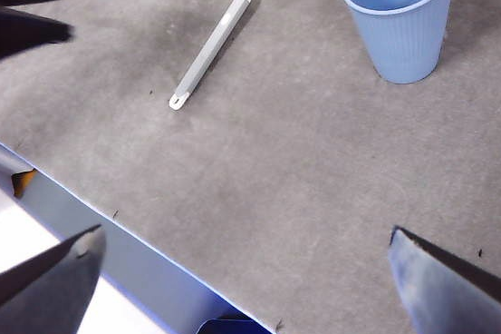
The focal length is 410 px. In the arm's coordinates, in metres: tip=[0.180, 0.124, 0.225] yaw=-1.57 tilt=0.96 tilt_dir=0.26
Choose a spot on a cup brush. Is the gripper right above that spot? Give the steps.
Cup brush: at (225, 27)
Going straight down, the gripper lands at: (345, 332)
Error right in the picture ~ -0.102 m
Error up in the picture ~ 0.337 m
Picture right, in the arm's axes = (cos(yaw), sin(yaw)) = (cos(-1.57), sin(-1.57)) = (0.001, -1.000)
Picture up, in the arm's axes = (-sin(yaw), cos(yaw)) = (1.000, 0.001)
Move = error right * picture right + error up * picture up = -0.102 * (0.001, -1.000) + 0.337 * (1.000, 0.001) = (0.337, 0.102) m
Target = tip + move = (0.180, 0.124) + (0.337, 0.102) = (0.517, 0.226) m
Length of the move = sqrt(0.337**2 + 0.102**2) = 0.352 m
Lined up (within 0.02 m)? 0.352 >= 0.02, so no
